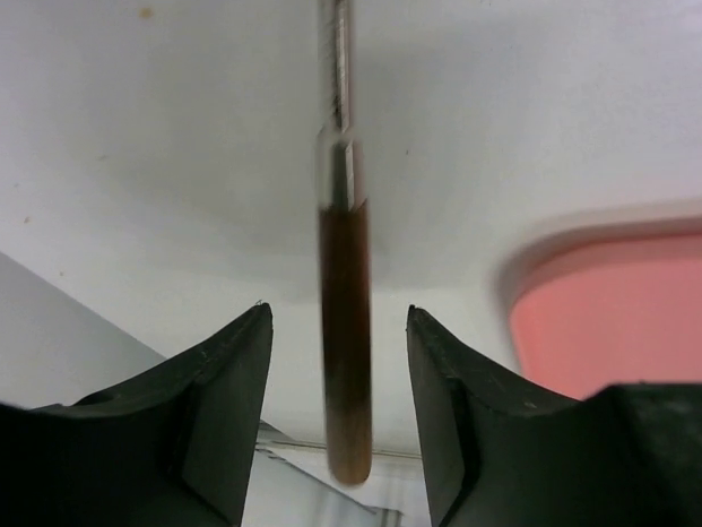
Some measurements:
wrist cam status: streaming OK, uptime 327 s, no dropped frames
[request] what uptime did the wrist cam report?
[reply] The wrist cam reported an uptime of 327 s.
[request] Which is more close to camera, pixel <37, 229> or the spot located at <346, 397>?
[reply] spot located at <346, 397>
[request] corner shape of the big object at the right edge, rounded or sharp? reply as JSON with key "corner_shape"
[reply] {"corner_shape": "rounded"}
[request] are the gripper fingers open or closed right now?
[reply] The gripper fingers are open, with a gap between them.
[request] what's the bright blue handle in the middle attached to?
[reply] Handle is brown, not blue; attached to a metal shaft.
